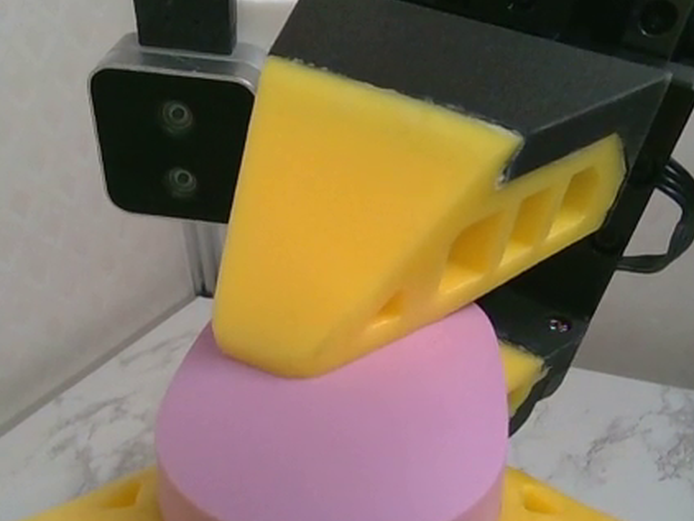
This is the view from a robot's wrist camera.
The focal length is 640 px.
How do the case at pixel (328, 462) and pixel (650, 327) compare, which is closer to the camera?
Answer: The case at pixel (328, 462)
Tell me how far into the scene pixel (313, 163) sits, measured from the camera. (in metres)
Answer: Around 0.074 m
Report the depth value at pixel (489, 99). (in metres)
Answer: Around 0.073 m
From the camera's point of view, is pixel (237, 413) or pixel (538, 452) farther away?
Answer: Pixel (538, 452)
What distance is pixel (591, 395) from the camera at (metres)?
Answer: Around 0.612 m
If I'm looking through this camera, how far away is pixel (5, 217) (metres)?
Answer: Around 0.611 m
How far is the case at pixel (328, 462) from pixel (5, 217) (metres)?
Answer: Around 0.643 m
